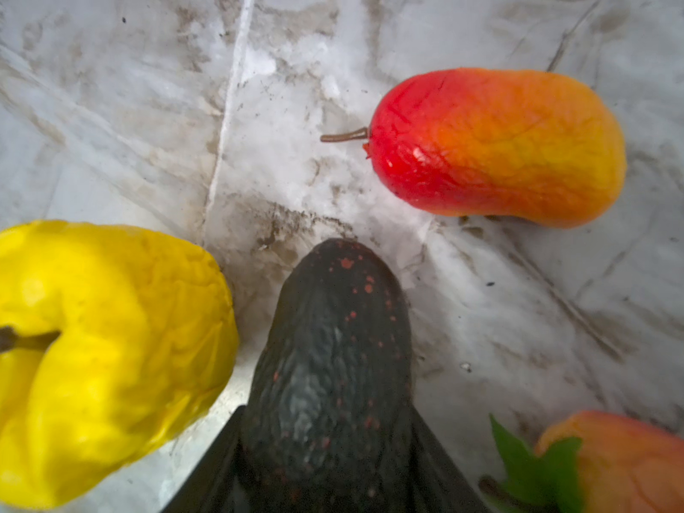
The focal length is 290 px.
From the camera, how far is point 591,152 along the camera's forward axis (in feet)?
0.285

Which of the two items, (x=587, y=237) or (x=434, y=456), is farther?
(x=587, y=237)

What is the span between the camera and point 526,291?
11.6cm

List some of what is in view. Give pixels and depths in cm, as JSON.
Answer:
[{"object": "mango", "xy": [497, 146], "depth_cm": 8.6}, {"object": "strawberry", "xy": [639, 466], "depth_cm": 7.4}]

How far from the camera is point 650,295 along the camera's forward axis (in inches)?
4.49

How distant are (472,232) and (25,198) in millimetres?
209

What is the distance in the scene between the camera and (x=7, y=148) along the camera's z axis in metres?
0.135

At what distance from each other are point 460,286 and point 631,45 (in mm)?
119

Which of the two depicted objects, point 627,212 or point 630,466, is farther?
point 627,212

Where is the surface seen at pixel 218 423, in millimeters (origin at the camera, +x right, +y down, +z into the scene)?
(-50, 63, 114)

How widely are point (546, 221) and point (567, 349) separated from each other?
47 mm

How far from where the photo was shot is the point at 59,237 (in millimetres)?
61

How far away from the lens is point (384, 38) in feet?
0.434

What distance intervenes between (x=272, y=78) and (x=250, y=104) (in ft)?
0.052

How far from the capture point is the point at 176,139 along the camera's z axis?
131 millimetres

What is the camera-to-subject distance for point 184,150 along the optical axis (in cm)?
13.0

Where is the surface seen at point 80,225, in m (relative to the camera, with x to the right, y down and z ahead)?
(-0.065, -0.007, 0.067)
